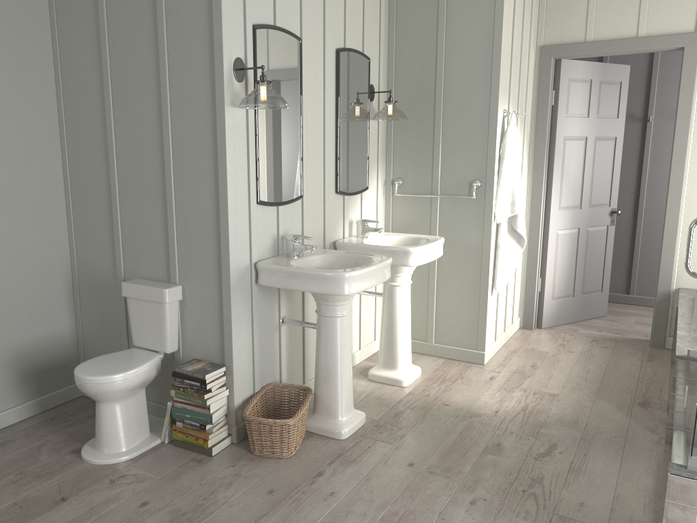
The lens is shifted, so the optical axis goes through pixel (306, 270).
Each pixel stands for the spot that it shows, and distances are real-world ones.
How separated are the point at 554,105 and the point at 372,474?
10.8 ft

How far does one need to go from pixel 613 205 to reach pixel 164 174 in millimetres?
3897

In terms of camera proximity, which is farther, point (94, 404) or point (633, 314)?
point (633, 314)

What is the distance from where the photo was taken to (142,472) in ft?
9.06

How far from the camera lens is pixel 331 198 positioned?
3.61m

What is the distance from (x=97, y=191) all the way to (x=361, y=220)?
5.19ft

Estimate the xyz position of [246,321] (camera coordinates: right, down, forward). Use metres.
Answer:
(-0.30, 0.25, 3.01)

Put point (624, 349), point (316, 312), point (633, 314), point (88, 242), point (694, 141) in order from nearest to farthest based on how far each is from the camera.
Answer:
point (316, 312), point (88, 242), point (694, 141), point (624, 349), point (633, 314)

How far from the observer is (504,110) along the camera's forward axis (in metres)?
3.90

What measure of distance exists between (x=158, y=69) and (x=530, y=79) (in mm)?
2896

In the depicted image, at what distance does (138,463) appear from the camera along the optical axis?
284cm

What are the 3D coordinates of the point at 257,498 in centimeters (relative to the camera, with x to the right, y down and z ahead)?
(-21, 96, 254)

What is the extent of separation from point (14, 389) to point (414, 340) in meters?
2.60

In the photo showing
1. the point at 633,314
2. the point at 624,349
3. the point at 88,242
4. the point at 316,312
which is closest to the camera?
the point at 316,312

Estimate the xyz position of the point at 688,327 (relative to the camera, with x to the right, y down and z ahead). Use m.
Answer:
(2.13, 0.32, 3.35)

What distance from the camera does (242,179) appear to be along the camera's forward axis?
9.42 ft

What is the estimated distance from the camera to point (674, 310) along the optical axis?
14.3 ft

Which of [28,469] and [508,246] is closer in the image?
[28,469]

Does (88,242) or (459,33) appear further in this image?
(459,33)

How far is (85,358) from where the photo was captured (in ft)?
11.7

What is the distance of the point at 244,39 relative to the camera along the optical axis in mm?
2777

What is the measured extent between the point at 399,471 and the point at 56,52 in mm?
2781

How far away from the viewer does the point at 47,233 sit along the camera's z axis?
3.33 metres
